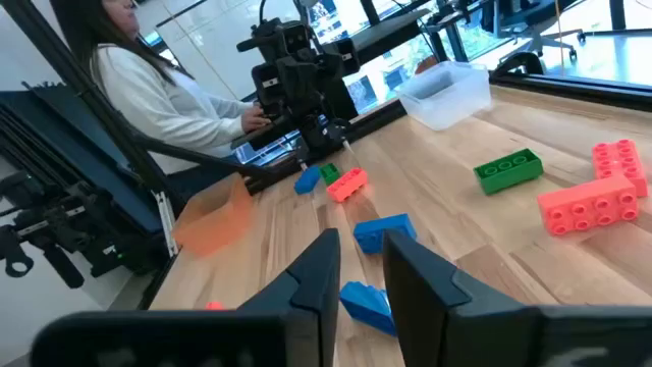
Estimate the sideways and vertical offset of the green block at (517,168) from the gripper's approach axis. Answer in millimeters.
right 190 millimeters / down 54 millimeters
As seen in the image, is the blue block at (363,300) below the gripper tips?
yes
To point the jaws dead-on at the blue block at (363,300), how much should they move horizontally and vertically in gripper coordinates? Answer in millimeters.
right 16 millimeters / down 141 millimeters
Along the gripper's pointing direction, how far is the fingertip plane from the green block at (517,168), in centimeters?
24.5 centimeters
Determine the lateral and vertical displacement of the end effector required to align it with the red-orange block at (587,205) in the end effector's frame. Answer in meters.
right 0.198 meters / down 0.055 meters
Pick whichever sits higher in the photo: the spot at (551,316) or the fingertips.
the fingertips
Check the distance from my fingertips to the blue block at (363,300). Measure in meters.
0.198 meters
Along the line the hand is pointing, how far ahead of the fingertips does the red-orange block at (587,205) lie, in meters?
0.149 meters
